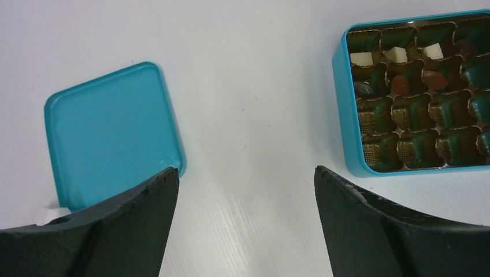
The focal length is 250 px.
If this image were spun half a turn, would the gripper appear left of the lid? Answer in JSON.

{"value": "yes"}

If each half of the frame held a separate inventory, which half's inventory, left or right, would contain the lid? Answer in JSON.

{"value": "left"}

